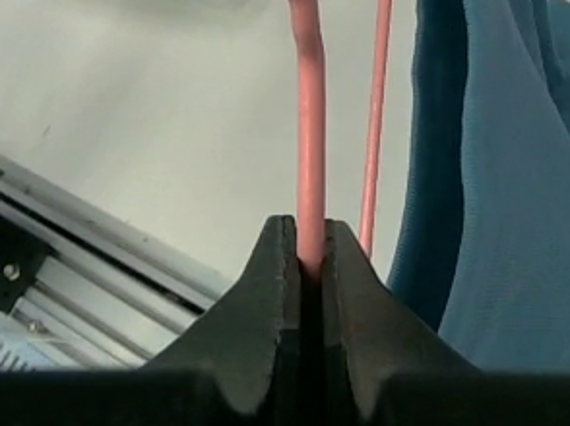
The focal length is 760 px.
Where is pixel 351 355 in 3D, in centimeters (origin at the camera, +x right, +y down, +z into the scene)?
(0.7, 1.5, 8.0)

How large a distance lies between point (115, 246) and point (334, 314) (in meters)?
0.60

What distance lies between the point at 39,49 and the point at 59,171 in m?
0.14

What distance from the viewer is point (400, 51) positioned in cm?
62.5

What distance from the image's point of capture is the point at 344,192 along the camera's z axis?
607mm

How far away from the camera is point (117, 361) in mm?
638

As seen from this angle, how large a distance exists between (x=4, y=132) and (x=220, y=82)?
23.3cm

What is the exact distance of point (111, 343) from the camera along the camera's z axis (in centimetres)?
64.5

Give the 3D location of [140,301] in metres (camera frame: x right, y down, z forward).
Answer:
(-0.119, 0.071, 0.647)

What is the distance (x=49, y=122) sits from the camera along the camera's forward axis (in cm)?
73.8

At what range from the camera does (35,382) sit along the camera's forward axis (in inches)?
1.38

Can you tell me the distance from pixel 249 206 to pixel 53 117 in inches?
9.34

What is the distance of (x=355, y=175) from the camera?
608 mm

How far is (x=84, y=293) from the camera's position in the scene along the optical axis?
669 millimetres

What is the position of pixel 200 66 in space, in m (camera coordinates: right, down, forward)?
(-0.077, -0.135, 0.693)

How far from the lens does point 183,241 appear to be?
0.65 meters
